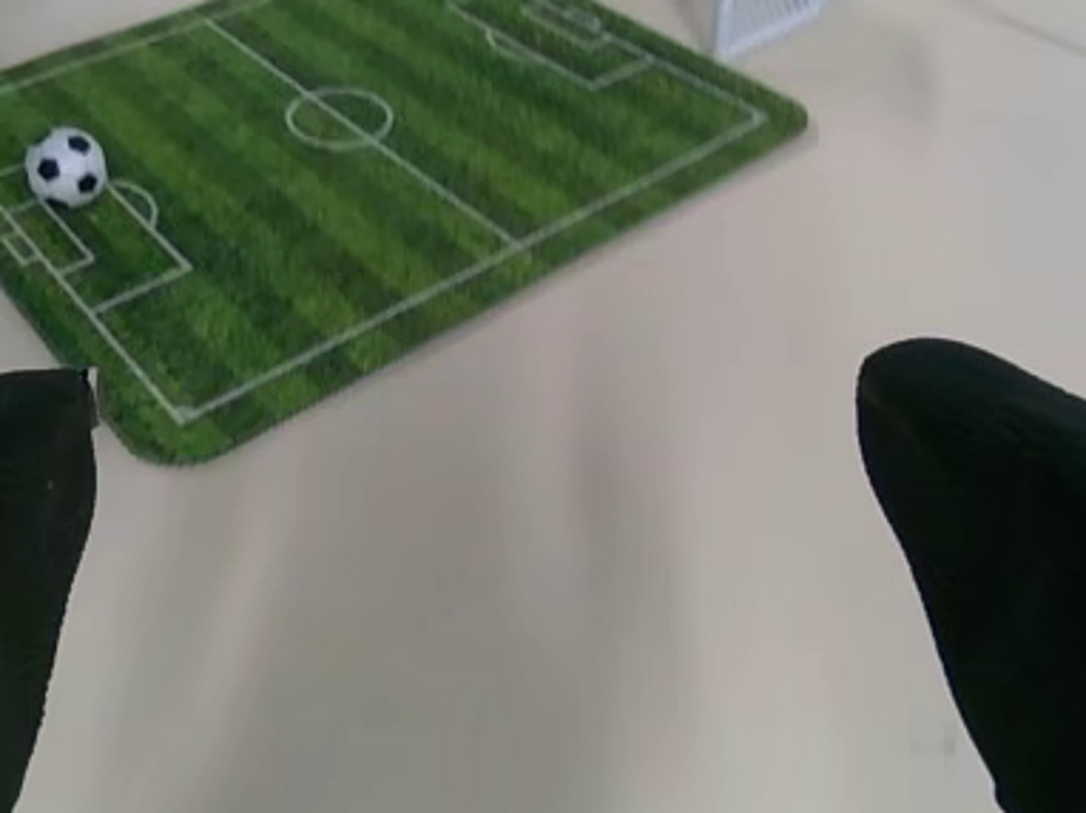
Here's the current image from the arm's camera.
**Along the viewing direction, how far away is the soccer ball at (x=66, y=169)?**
317 mm.

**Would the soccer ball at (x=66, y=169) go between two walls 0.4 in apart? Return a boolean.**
False

